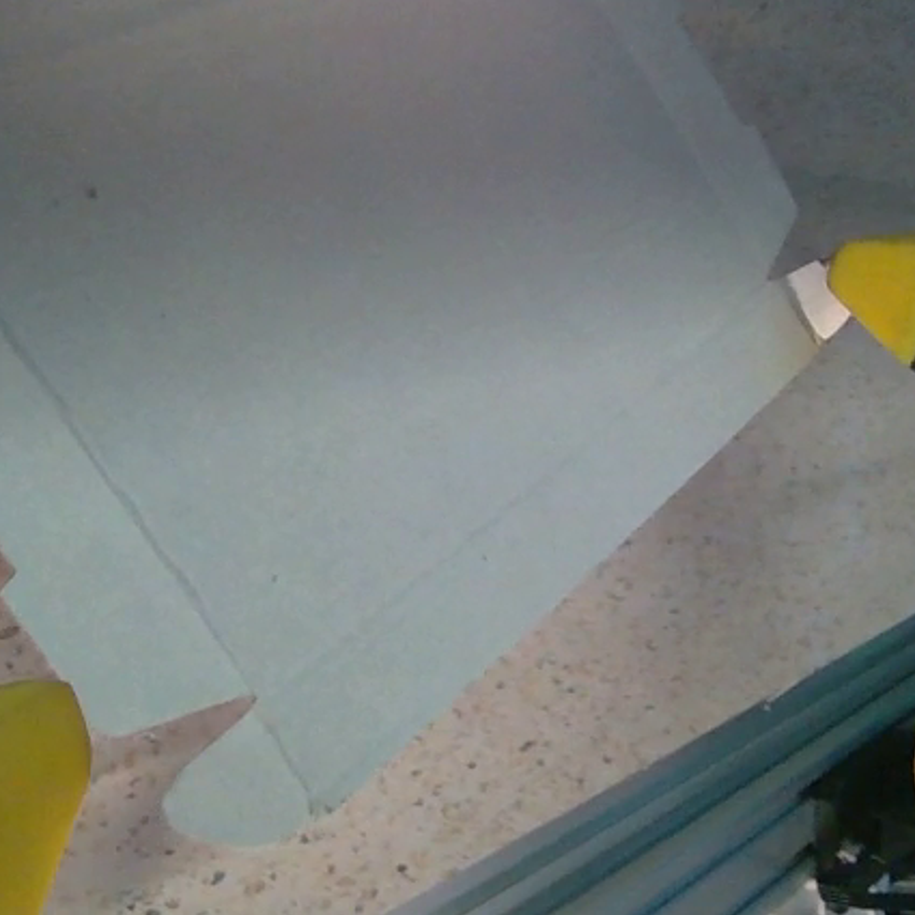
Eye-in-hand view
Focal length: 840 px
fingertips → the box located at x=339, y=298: 5 inches
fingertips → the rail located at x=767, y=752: 13 inches
